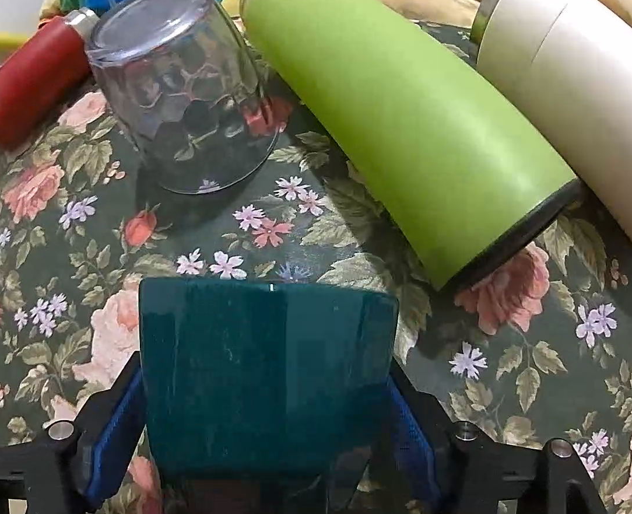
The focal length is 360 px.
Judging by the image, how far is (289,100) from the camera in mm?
180

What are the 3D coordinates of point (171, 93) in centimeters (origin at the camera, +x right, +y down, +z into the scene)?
(-5.0, -6.0, 11.4)

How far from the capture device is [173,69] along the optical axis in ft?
0.349

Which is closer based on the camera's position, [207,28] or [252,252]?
[207,28]

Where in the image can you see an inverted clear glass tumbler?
[182,87]

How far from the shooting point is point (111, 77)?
10.3 centimetres

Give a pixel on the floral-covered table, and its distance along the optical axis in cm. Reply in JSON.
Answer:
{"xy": [532, 349], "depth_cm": 12.8}

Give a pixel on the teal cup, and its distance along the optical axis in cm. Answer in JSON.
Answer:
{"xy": [270, 378], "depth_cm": 7.4}

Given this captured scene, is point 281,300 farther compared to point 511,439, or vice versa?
point 511,439

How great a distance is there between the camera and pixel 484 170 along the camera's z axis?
92 mm

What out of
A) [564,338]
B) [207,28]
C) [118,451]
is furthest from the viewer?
[564,338]

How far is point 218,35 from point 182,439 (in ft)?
0.429

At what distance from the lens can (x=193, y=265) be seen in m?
0.152

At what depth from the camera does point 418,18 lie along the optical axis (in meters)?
0.335

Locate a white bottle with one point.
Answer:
[602,98]

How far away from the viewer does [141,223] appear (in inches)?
6.38

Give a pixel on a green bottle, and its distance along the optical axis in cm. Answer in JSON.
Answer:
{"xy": [410, 128], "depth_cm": 10.6}

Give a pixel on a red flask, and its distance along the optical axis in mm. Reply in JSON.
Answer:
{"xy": [31, 81], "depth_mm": 175}

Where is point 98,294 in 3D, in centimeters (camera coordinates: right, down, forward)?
(-10.4, 1.8, 15.1)

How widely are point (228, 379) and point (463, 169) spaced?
8.3 cm

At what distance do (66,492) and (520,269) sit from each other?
0.561ft

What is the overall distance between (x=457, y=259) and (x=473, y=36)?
0.388 ft

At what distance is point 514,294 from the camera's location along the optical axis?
5.38 inches
